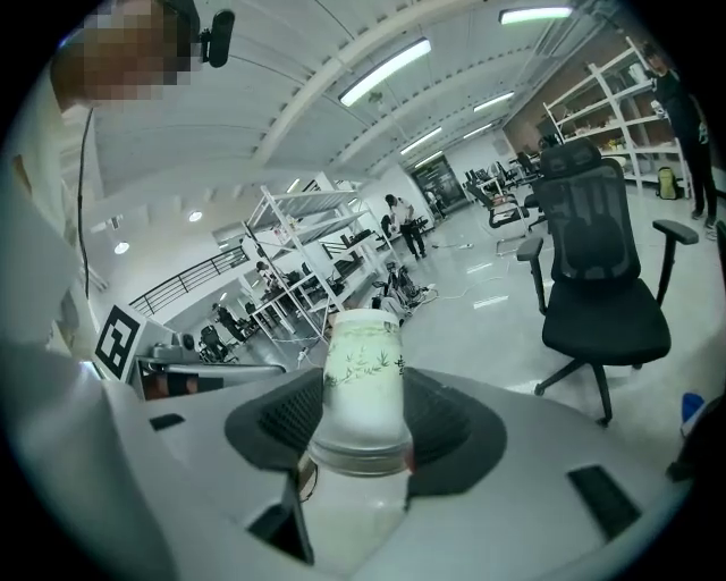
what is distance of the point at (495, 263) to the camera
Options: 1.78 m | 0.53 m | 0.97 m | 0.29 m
1.78 m
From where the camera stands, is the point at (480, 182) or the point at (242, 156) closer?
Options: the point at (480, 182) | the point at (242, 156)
the point at (242, 156)
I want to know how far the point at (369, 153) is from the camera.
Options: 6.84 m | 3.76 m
3.76 m
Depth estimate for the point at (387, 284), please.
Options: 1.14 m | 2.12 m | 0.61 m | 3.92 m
2.12 m
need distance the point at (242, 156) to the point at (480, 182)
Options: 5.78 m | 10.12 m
5.78 m
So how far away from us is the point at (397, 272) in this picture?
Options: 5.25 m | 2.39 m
2.39 m
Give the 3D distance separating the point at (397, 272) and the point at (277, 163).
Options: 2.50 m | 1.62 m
2.50 m
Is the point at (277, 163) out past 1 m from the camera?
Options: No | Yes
Yes
